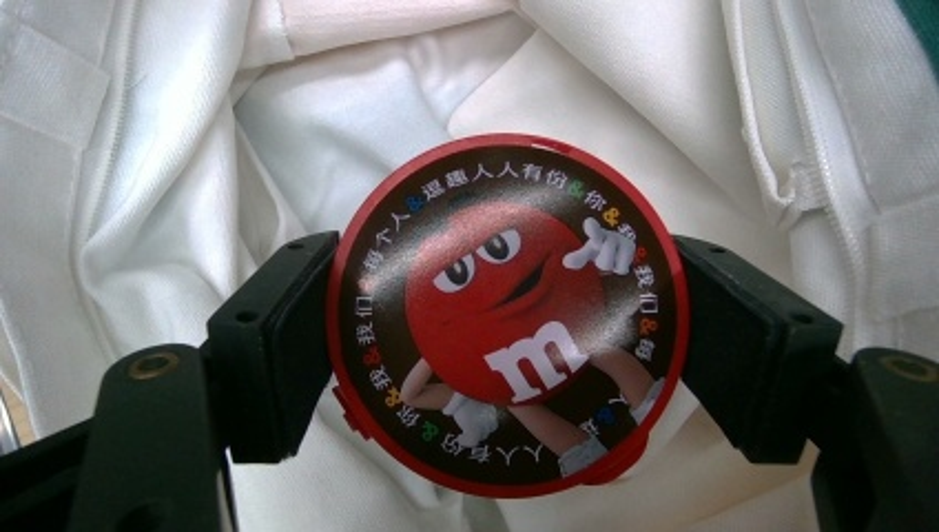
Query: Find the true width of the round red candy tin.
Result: About 61mm.
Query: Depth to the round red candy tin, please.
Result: About 79mm.
